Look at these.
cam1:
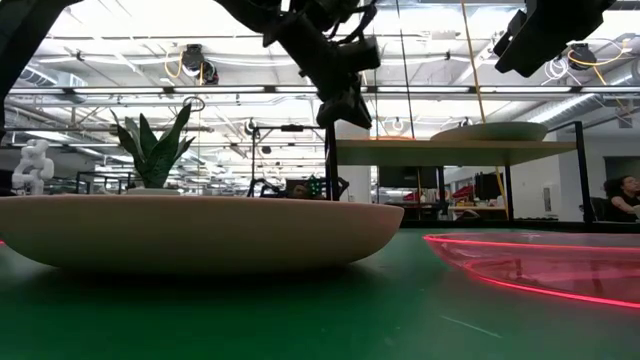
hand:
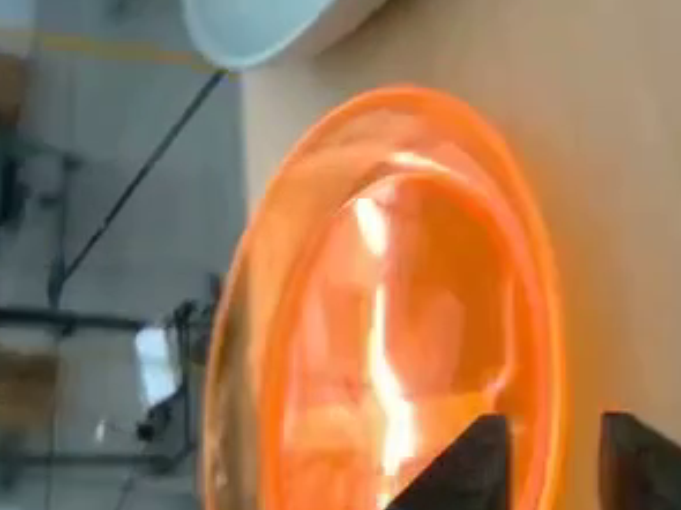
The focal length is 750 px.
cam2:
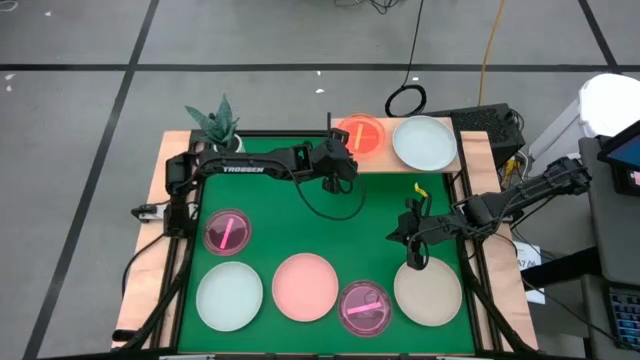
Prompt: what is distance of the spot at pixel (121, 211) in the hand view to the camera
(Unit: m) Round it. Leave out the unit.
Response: 3.8

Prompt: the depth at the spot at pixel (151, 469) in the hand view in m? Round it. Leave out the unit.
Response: 2.7

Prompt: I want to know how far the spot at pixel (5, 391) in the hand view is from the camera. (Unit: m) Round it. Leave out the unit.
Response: 3.6

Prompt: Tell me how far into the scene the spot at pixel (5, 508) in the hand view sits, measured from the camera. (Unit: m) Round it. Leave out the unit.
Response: 3.2

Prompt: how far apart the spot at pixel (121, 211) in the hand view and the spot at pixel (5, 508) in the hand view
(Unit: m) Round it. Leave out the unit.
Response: 1.4

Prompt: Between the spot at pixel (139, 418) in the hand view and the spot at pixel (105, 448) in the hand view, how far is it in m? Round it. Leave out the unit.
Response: 0.4

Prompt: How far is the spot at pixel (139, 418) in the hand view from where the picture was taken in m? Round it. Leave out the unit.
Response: 2.9

